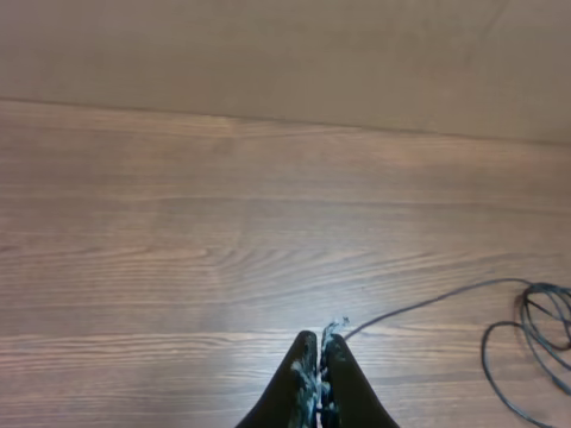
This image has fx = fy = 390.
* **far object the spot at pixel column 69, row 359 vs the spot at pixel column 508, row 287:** spot at pixel column 508, row 287
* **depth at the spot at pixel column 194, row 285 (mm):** 573
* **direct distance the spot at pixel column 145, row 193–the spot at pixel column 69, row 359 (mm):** 251
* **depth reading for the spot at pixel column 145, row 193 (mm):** 629
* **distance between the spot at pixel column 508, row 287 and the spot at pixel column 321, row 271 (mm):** 328
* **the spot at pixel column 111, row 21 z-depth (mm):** 545
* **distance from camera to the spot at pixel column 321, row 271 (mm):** 603
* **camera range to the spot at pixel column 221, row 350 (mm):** 538
